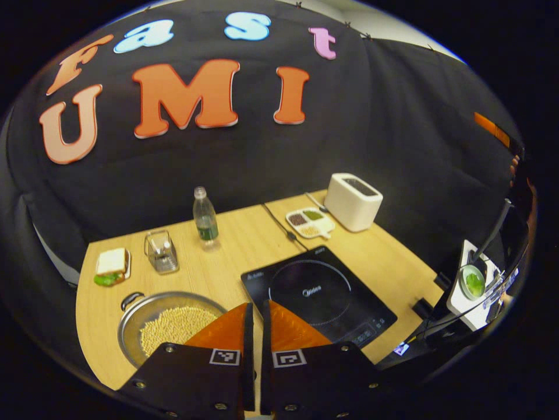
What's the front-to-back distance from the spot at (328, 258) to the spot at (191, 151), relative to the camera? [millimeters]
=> approximately 94 mm
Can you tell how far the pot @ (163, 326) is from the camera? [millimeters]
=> approximately 260 mm
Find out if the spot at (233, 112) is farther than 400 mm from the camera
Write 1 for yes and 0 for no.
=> 1
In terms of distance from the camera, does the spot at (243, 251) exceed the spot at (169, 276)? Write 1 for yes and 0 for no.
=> 1
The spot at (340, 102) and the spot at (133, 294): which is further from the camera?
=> the spot at (340, 102)
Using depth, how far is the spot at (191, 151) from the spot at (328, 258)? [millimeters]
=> approximately 552 mm
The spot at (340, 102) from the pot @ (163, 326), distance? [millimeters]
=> approximately 1108 mm
